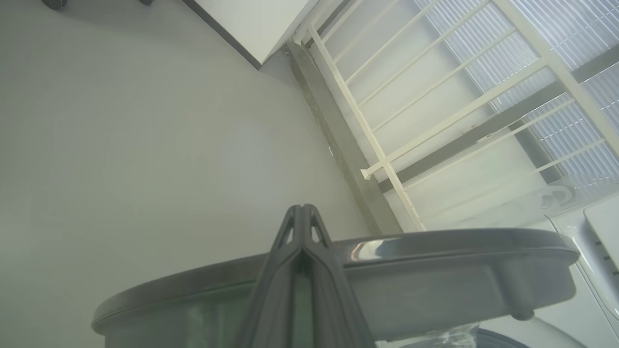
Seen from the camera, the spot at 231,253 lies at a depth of 0.663 metres.
